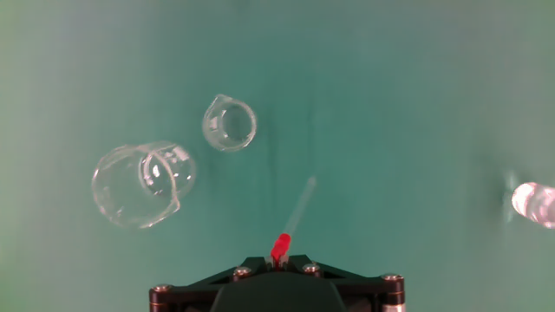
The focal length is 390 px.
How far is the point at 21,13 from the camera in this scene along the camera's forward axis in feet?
1.23

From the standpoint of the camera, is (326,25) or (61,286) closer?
(326,25)

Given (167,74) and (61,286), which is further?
(61,286)

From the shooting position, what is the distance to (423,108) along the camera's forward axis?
38.6cm

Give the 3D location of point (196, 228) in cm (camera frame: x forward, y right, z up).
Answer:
(40.2, -8.7, -6.8)

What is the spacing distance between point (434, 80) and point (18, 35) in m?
0.41

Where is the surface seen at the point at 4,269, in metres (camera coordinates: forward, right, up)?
(0.408, -0.289, -0.113)

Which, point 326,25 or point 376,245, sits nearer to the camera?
point 326,25

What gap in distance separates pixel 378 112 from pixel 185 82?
192 millimetres

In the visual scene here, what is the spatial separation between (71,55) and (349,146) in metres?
0.28

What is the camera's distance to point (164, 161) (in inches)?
15.47

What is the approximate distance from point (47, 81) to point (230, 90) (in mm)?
179

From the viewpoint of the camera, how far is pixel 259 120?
1.268 feet

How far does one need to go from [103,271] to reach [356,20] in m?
0.36

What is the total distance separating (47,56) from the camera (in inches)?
15.01

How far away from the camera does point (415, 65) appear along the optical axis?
381mm

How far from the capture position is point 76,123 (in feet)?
1.28

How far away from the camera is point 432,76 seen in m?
0.38

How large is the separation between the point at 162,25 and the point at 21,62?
0.14 meters

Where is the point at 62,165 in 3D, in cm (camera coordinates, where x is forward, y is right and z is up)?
(39.5, -22.0, -0.4)

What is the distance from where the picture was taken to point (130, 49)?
0.38 m
